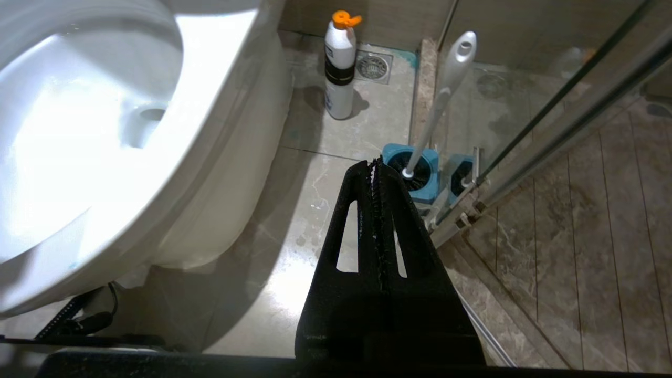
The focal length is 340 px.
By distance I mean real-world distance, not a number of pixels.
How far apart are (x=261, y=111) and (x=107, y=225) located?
0.422 m

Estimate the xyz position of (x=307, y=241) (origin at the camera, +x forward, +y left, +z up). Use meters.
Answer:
(0.724, 0.060, -0.108)

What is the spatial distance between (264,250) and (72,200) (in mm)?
346

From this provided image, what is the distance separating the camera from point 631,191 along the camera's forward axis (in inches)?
31.03

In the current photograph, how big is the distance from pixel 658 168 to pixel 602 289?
0.368 meters

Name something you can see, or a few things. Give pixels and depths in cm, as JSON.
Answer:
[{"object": "orange cap", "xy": [341, 19], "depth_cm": 60.7}, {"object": "toilet brush", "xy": [446, 90], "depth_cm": 39.2}, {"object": "drain", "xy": [373, 65], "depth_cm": 90.9}]

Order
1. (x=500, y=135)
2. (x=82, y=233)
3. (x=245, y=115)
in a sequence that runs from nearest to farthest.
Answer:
(x=82, y=233) → (x=500, y=135) → (x=245, y=115)

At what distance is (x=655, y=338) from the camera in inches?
26.02

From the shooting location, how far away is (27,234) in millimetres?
418

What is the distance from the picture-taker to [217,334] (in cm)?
64.7

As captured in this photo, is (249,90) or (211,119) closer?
(211,119)

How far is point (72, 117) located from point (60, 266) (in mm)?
328

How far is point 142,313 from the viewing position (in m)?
0.664

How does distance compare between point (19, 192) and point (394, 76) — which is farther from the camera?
point (394, 76)

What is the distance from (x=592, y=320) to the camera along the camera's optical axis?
677 millimetres

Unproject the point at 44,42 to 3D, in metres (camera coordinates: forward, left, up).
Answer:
(0.469, 0.408, 0.208)

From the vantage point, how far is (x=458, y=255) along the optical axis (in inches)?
26.31

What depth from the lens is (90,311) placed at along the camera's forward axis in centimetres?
66.1
